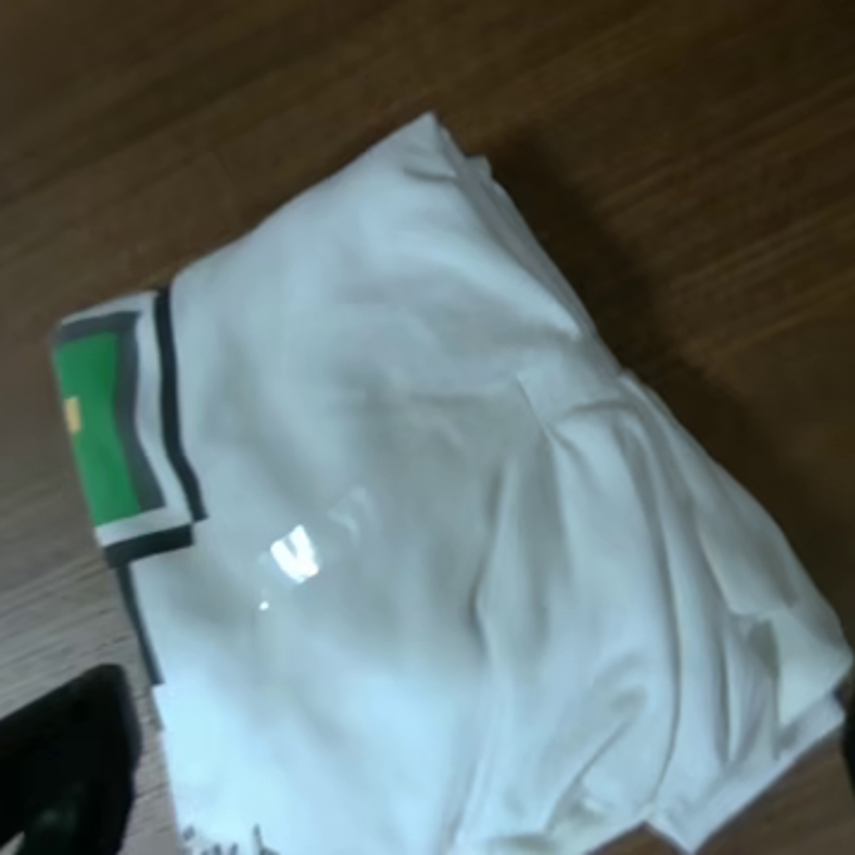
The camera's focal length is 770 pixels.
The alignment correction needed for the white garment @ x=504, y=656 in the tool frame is 2 mm left and 55 mm down.
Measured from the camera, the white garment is 183 mm away.
